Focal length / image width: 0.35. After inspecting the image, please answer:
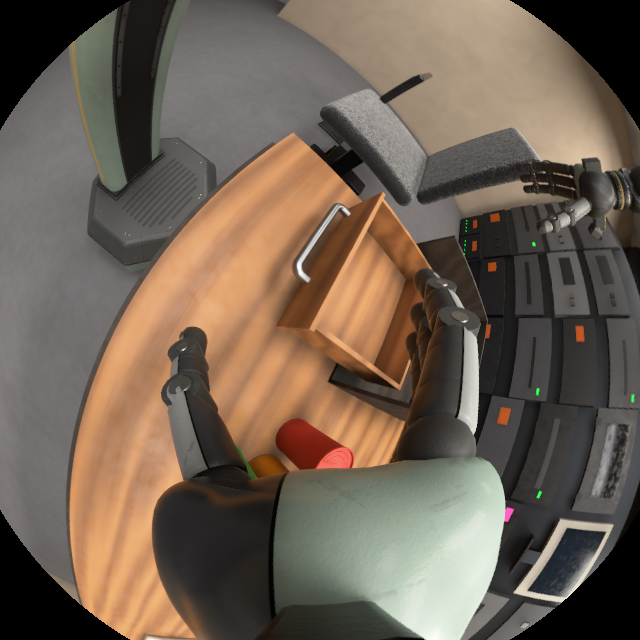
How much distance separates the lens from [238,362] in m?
0.26

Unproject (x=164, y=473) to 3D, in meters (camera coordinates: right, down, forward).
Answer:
(-0.201, 0.198, 0.191)

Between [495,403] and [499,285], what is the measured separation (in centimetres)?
122.0

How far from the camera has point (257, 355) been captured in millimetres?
276

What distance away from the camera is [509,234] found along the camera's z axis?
1.93m

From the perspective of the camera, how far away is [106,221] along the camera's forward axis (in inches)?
17.18

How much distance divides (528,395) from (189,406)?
203.9cm

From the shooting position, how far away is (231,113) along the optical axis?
0.86 metres

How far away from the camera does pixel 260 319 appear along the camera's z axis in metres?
0.28

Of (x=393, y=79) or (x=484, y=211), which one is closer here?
(x=393, y=79)

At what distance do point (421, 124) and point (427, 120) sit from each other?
0.11 metres

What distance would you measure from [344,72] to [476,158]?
2.28 m

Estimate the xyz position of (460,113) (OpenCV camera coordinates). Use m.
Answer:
(1.718, -2.525, 1.503)

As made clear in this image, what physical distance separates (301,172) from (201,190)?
0.55 metres

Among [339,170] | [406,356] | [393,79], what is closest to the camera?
[406,356]

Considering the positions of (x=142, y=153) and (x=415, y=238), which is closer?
(x=142, y=153)

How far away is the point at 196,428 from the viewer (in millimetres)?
63

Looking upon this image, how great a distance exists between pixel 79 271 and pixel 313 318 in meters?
1.06

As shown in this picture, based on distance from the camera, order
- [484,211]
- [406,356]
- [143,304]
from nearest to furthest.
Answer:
[143,304] → [406,356] → [484,211]

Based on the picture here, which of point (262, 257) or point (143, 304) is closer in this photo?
point (143, 304)

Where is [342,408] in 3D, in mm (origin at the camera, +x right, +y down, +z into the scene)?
(38, 150, 360)

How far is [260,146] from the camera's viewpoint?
98.8 centimetres

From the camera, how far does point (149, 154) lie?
1.443 feet
